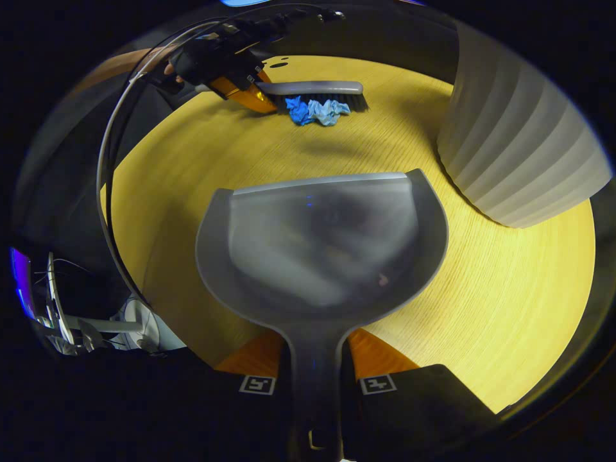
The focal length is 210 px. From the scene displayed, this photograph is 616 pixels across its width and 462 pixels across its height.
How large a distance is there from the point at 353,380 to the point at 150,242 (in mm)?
289

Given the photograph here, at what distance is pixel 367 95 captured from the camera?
10.23 inches

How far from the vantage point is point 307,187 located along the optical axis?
18.3 cm

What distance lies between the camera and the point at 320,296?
153 millimetres

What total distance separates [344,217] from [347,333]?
107mm

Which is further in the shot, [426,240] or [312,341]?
[426,240]

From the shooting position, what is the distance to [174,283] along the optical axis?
193mm

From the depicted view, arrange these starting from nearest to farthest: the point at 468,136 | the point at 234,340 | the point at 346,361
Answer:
the point at 346,361 → the point at 468,136 → the point at 234,340

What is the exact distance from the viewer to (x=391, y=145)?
0.701 ft

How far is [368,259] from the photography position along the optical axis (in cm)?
15.9

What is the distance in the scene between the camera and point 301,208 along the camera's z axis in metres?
0.182

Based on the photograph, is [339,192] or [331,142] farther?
[331,142]

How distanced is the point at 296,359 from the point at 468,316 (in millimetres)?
168

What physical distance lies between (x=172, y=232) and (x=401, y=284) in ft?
0.849

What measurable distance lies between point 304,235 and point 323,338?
98 mm

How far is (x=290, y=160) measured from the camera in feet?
0.744

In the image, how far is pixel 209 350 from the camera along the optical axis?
0.160 metres

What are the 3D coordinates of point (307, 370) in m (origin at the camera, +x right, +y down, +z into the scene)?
(-0.001, 0.080, 0.081)

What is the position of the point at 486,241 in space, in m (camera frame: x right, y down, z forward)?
(0.186, 0.011, 0.154)

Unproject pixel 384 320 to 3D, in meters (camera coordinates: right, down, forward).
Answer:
(0.065, 0.087, 0.151)

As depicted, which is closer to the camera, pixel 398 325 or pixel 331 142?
pixel 398 325

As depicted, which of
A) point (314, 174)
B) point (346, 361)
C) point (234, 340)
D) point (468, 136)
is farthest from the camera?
point (314, 174)

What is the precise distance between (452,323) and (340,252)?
0.439ft
